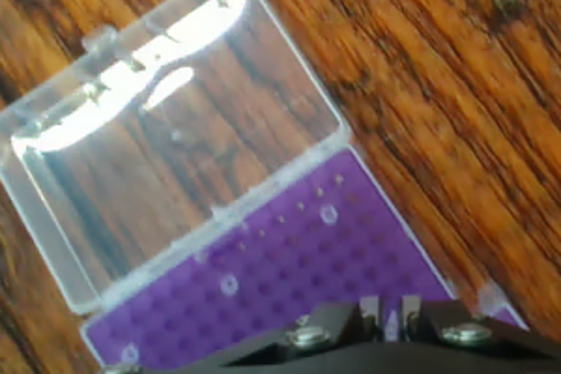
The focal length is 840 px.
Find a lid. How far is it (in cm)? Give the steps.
Location: (167, 156)
Opposite edges: (24, 224), (292, 46)
Size in the image = sqrt((292 - 24)^2 + (224 - 46)^2) = 322 px
True size: about 12.7 cm
Distance from the camera = focal length * true size / size in the image = 840 * 12.7 / 322 = 33.1 cm
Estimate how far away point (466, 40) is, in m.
0.361
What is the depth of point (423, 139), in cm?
36.0
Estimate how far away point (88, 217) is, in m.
0.357
